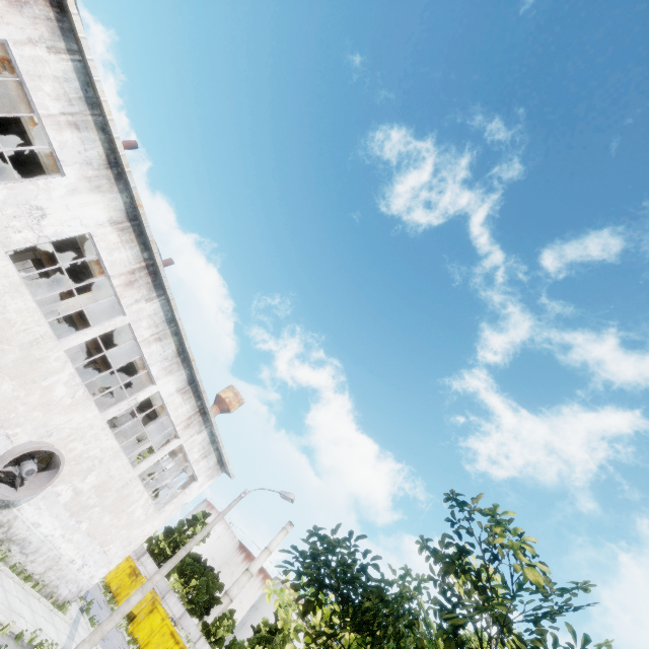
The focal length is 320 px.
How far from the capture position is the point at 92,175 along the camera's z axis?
12141 mm

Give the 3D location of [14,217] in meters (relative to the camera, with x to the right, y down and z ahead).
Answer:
(-10.37, -3.58, 10.86)

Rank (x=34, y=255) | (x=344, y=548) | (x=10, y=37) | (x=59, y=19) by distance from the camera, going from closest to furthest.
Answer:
(x=344, y=548) → (x=10, y=37) → (x=59, y=19) → (x=34, y=255)

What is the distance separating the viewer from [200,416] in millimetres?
19406

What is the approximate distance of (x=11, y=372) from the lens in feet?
39.3

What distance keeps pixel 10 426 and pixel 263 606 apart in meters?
64.2

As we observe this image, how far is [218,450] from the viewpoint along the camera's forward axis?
70.3 ft

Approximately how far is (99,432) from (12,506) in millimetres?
3800

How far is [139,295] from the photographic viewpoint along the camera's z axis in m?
14.7

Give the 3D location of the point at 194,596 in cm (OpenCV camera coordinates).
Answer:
(-1481, 3094, 3688)

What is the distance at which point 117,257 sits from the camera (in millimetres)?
13547

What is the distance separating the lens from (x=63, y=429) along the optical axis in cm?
1388

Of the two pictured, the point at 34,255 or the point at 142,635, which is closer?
the point at 34,255

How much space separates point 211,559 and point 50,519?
2643 inches

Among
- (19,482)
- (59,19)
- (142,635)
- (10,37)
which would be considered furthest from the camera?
(142,635)

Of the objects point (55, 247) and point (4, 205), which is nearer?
point (4, 205)

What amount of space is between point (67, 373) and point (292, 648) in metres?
14.0

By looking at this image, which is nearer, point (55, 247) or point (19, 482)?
point (19, 482)

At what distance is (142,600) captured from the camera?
30.0 m

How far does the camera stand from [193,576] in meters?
37.3

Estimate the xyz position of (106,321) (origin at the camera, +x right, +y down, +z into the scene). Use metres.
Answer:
(-9.46, -0.11, 14.11)

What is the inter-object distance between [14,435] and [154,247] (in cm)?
908

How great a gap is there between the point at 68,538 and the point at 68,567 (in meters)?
1.73
